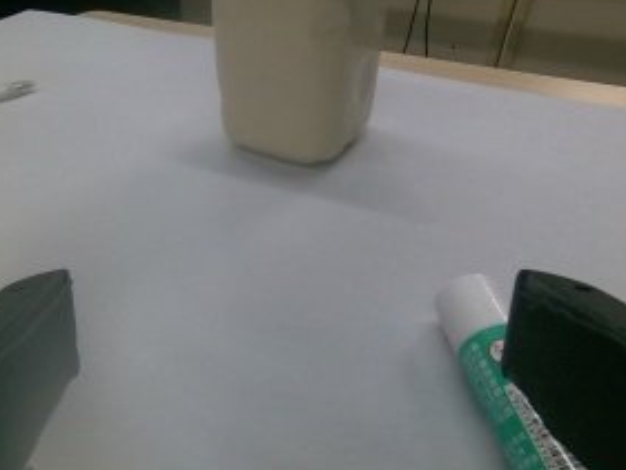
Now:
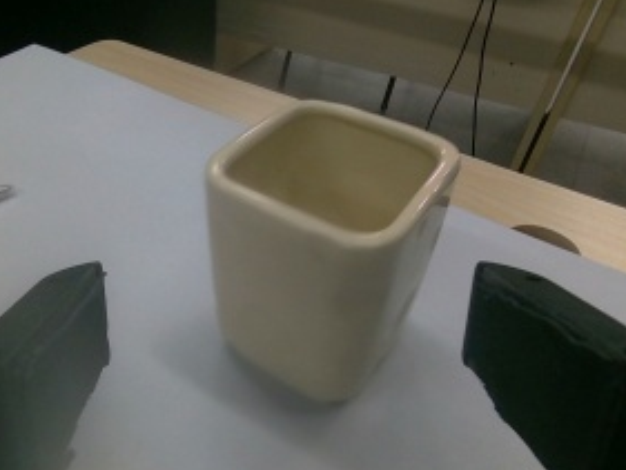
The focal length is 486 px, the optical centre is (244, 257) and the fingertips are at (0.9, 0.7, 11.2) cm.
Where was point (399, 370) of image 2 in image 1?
[370, 154]
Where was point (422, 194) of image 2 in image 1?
out of view
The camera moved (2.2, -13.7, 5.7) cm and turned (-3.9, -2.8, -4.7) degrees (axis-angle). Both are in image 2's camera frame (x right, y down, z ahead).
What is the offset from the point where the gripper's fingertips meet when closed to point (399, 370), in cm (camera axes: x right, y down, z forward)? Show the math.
In image 1: (370, 154)
Lens distortion: small
Corrected for the turn = (370, 154) rotated by (3.9, 2.8, 4.7) degrees = (408, 129)
Parallax in y = 129 - 370 = -241 px
Pixels from centre = 129 - 257 = -128 px
Depth = (focal length · move down - pixels from centre · move ahead) / parallax = (486 · (-13.7) - (-128) · 5.7) / (-241) = (-6658.2 - (-729.6)) / (-241) = -5928.6 / (-241) = 24.6 cm
Right of the camera = (x - centre x) · depth / focal length = (399 - 244) · 24.6 / 486 = 7.8 cm
Down from the camera = (y - centre y) · depth / focal length = (370 - 257) · 24.6 / 486 = 5.7 cm
Offset = (right, down, depth) - fingertips = (7.8, 5.7, 24.6) - (0.9, 0.7, 11.2) = (6.9, 5.0, 13.4) cm
Between the fingers? no
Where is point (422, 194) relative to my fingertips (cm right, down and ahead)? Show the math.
In image 1: out of view, so can't triangulate
Estimated depth ≈ 17.4 cm
Right of the camera = (x - centre x) · depth / focal length = (422 - 244) · 17.4 / 486 = 6.4 cm
Down from the camera = (y - centre y) · depth / focal length = (194 - 257) · 17.4 / 486 = -2.3 cm
Offset = (right, down, depth) - fingertips = (6.4, -2.3, 17.4) - (0.9, 0.7, 11.2) = (5.5, -3.0, 6.2) cm
Between the fingers? no
